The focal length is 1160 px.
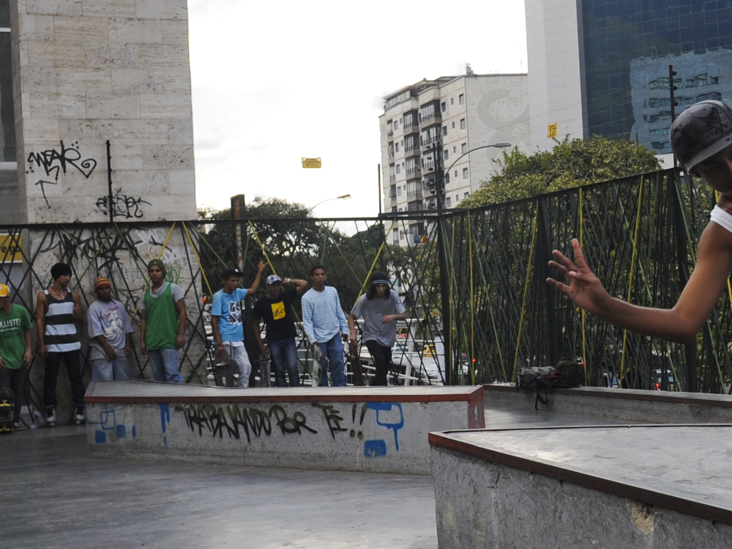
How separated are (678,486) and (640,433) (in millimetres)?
1620

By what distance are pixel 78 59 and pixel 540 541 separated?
12.3m

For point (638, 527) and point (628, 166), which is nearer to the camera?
point (638, 527)

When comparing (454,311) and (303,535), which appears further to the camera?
(454,311)

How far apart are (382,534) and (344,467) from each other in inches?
113

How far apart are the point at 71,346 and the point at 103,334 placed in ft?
1.39

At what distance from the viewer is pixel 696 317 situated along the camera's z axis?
3.68 m

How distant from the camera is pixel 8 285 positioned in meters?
14.6

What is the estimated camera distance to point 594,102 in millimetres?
79229

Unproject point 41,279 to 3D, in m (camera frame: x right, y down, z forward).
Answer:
(-4.27, 0.07, 15.46)

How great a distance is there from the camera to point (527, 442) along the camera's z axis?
5776 millimetres

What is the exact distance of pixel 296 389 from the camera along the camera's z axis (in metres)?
10.0

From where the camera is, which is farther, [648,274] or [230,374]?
[230,374]

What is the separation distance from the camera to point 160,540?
6716 millimetres

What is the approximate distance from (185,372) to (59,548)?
9.01m

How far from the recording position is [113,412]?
11324 millimetres

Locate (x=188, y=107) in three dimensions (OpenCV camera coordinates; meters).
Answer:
(-2.46, -2.32, 16.42)

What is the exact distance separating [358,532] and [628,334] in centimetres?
629

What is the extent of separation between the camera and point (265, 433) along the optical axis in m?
9.95

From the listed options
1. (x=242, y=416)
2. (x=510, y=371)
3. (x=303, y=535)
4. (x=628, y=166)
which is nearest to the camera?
(x=303, y=535)

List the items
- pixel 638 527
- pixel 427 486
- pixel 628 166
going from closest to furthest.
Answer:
pixel 638 527
pixel 427 486
pixel 628 166

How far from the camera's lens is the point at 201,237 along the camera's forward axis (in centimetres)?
1574

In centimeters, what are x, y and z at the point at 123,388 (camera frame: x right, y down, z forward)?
(-253, 120, 1219)
